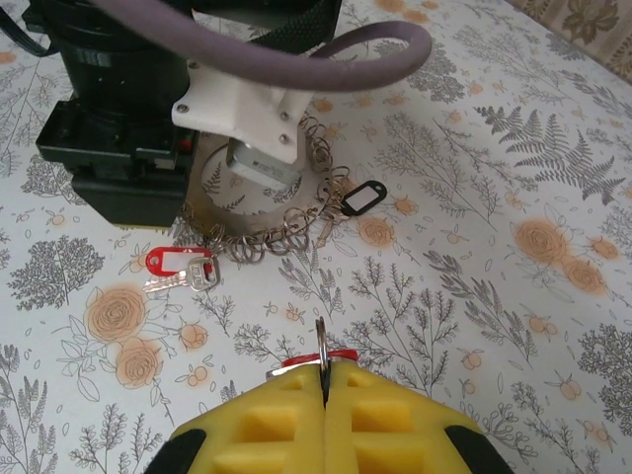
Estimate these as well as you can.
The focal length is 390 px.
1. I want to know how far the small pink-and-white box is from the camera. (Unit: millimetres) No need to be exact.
No small pink-and-white box in view, so I can't say.
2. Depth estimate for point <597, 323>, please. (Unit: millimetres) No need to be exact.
Estimated at 292 millimetres.
